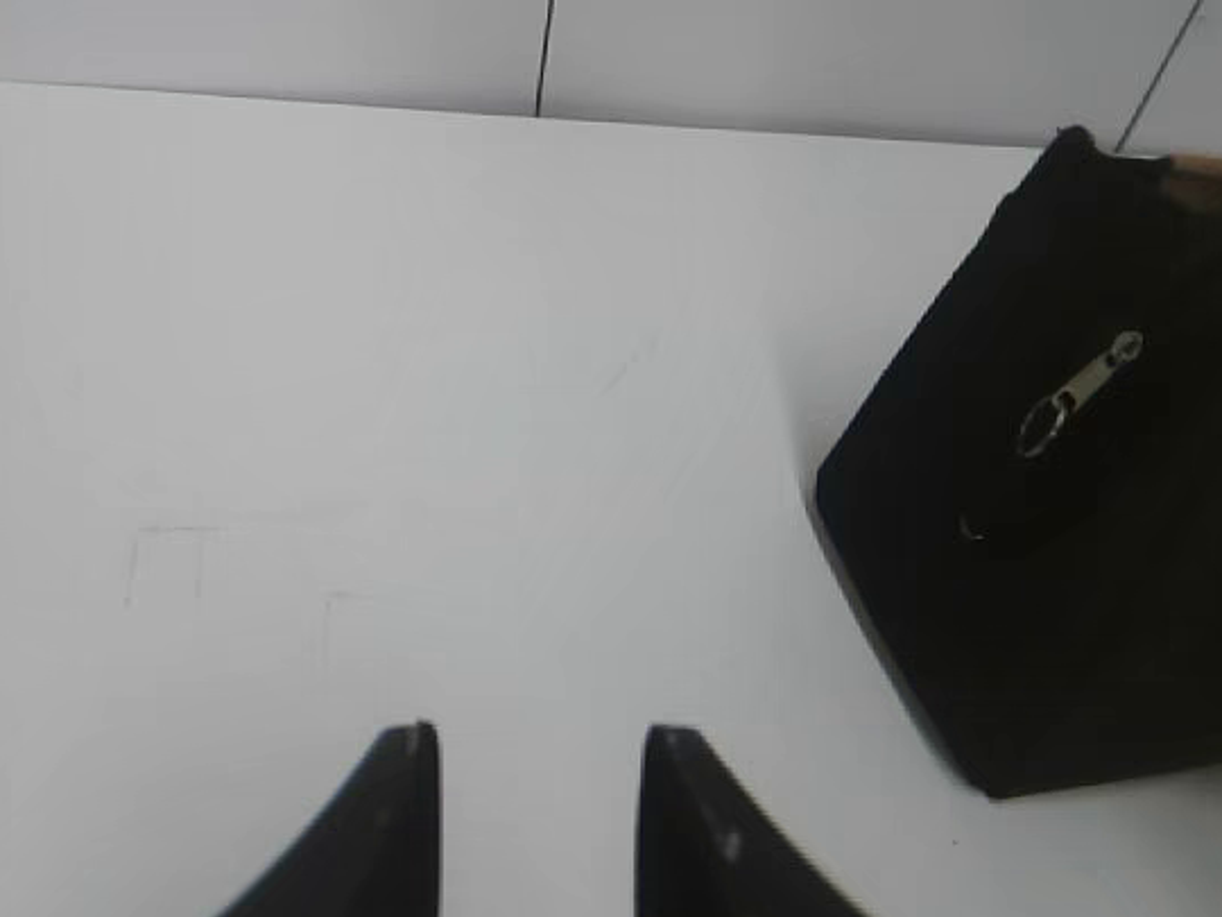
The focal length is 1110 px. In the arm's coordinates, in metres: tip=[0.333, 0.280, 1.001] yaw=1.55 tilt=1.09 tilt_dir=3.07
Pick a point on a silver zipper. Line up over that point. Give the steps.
Silver zipper: at (1076, 395)
Where the gripper would land: below the image
Offset right in the image: about 0.158 m
Offset up in the image: about 0.176 m
Image right, in the arm's axes = (cos(yaw), sin(yaw)) = (cos(1.55), sin(1.55)) = (0.021, 1.000)
Image up, in the arm's axes = (-sin(yaw), cos(yaw)) = (-1.000, 0.021)
Move = offset right * image right + offset up * image up = 0.158 * (0.021, 1.000) + 0.176 * (-1.000, 0.021) = (-0.173, 0.162) m
Target = tip + move = (0.333, 0.280) + (-0.173, 0.162) = (0.160, 0.442) m
Distance to move = sqrt((-0.173)^2 + 0.162^2) = 0.237 m
Lined up before moving (within 0.02 m)? 0.237 >= 0.02, so no
